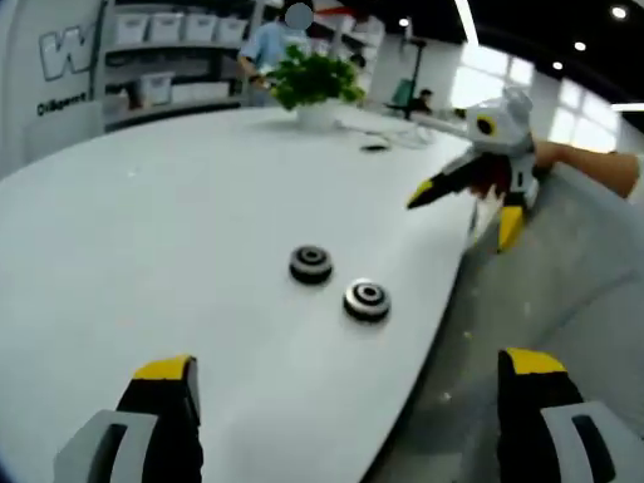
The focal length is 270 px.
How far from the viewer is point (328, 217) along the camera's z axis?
0.379 meters

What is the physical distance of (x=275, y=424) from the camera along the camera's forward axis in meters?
0.145

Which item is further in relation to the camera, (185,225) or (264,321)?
(185,225)

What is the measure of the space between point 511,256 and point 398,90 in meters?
2.076

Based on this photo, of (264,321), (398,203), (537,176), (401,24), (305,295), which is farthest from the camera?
(401,24)

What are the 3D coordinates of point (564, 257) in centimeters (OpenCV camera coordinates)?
(22.4, 1.7, 17.3)

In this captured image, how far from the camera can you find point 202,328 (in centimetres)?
20.0

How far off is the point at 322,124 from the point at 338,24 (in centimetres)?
304.2

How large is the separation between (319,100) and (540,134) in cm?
491.9

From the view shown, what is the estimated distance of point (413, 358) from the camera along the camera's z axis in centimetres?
20.1

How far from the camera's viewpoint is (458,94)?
13.107ft

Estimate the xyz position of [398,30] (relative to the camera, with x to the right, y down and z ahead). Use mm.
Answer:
(1387, -4089, 3833)

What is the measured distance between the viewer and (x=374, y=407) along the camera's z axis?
0.162 metres

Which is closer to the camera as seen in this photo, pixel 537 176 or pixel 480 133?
pixel 480 133

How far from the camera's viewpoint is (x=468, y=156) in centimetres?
31.0

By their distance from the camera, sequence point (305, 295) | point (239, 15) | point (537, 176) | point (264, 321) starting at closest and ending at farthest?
point (264, 321) < point (305, 295) < point (537, 176) < point (239, 15)

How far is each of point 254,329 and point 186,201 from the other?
25.8cm

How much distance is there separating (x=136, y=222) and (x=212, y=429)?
0.293 metres

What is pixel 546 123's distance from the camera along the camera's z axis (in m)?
3.196

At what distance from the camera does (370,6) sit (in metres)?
3.280

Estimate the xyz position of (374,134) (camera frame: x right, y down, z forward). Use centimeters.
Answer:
(20.5, -42.5, 98.9)

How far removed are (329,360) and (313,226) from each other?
19.8 cm

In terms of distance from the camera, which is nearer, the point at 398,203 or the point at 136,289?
the point at 136,289
